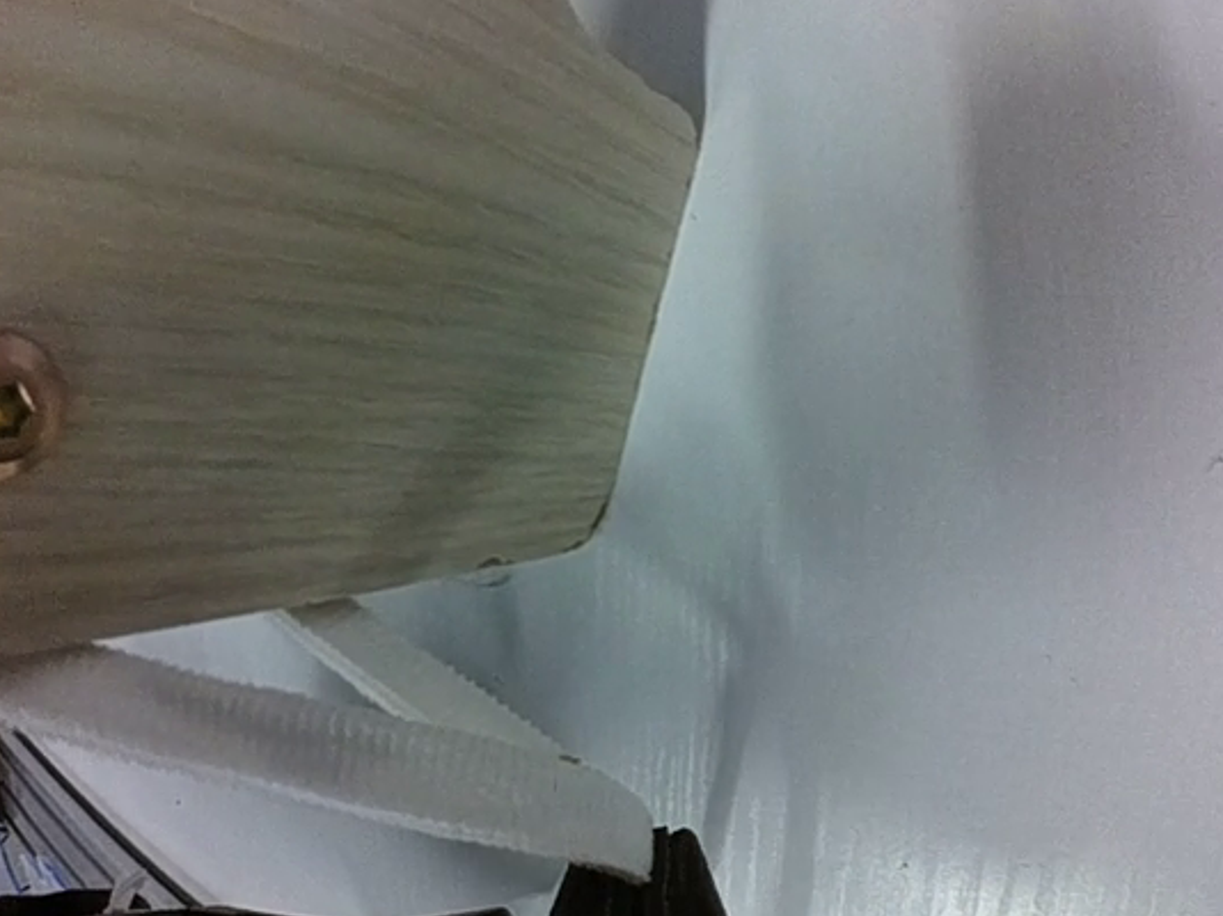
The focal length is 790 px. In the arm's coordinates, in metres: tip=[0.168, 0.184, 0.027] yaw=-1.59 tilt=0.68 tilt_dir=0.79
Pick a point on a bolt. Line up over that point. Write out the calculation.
Bolt: at (1, 404)
Going straight down, the gripper lands at: (752, 773)
Gap right in the image ≈ -0.021 m
Gap up in the image ≈ 0.058 m
Image right, in the arm's axes = (cos(yaw), sin(yaw)) = (cos(-1.59), sin(-1.59)) = (-0.019, -1.000)
Image up, in the arm's axes = (-sin(yaw), cos(yaw)) = (1.000, -0.019)
Move = gap right × image right + gap up × image up = -0.021 × (-0.019, -1.000) + 0.058 × (1.000, -0.019) = (0.058, 0.020) m
New position = tip + move = (0.168, 0.184) + (0.058, 0.020) = (0.226, 0.204) m
Distance to move = √(0.058² + 0.020²) = 0.061 m
Lined up before the move (within 0.02 m)? 0.061 ≥ 0.02, so no
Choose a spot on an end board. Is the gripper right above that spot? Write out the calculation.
End board: at (280, 214)
Going straight down, the gripper lands at: (752, 773)
Gap right in the image ≈ -0.015 m
Gap up in the image ≈ 0.076 m
Image right, in the arm's axes = (cos(yaw), sin(yaw)) = (cos(-1.59), sin(-1.59)) = (-0.019, -1.000)
Image up, in the arm's axes = (-sin(yaw), cos(yaw)) = (1.000, -0.019)
Move = gap right × image right + gap up × image up = -0.015 × (-0.019, -1.000) + 0.076 × (1.000, -0.019) = (0.076, 0.014) m
New position = tip + move = (0.168, 0.184) + (0.076, 0.014) = (0.244, 0.198) m
Distance to move = √(0.076² + 0.014²) = 0.077 m
Lined up (within 0.02 m)? 0.077 ≥ 0.02, so no
